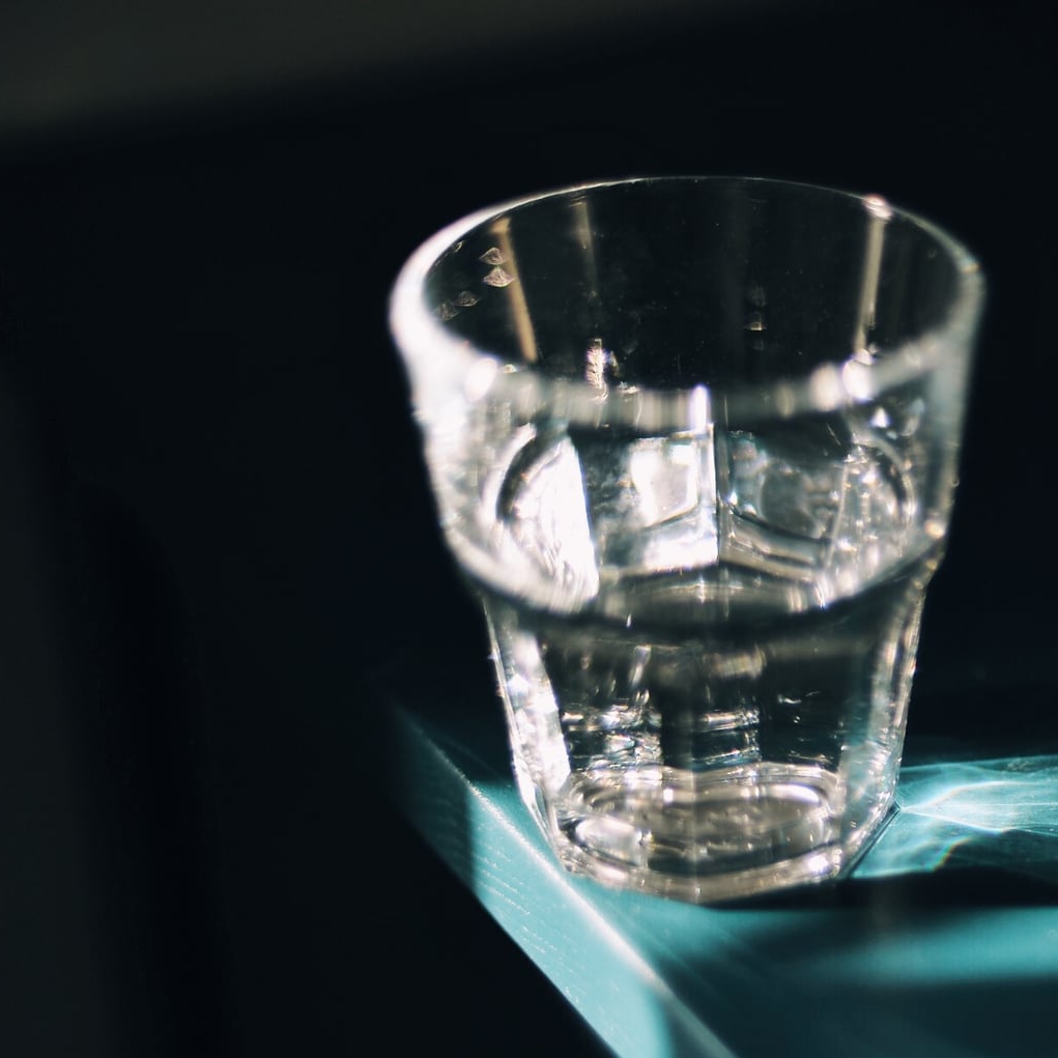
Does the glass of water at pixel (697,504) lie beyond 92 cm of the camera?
No
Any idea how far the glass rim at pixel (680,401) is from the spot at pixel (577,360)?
7.4 cm
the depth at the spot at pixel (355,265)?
62.6 cm
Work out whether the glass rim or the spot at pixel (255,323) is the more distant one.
The spot at pixel (255,323)
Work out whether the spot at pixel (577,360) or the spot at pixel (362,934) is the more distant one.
The spot at pixel (362,934)
